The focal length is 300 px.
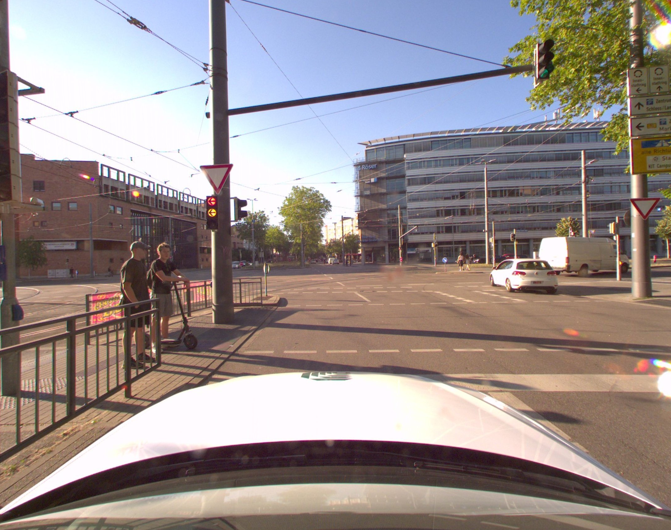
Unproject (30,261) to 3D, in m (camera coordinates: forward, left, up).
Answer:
(43.99, 46.80, 0.46)

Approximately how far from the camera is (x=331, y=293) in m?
13.4

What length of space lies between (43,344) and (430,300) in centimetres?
1064

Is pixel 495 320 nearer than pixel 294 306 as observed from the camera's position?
Yes

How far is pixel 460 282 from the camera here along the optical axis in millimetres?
17791

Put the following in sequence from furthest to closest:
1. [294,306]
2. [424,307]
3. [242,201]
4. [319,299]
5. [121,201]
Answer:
[121,201] > [319,299] > [294,306] > [424,307] > [242,201]

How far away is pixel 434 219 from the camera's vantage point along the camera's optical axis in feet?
196

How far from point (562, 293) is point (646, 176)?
524 cm

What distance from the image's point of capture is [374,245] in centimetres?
6404

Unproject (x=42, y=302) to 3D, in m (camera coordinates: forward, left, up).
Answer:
(13.21, 13.45, -1.72)

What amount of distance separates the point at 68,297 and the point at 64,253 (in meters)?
48.4

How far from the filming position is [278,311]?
9.02m

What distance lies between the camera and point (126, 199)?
58.3 meters

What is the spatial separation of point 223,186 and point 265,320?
353cm

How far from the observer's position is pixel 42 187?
162 feet

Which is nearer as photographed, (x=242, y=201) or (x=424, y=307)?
(x=242, y=201)

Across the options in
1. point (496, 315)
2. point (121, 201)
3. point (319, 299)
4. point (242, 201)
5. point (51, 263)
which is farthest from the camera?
point (121, 201)

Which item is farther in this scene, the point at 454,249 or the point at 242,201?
the point at 454,249

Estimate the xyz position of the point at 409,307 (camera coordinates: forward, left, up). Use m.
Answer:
(9.45, -2.27, -1.29)

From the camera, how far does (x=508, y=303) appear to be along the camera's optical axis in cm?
1003

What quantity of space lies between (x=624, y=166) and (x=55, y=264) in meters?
70.5

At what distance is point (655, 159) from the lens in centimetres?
1043

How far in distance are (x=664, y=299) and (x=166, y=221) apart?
246 ft
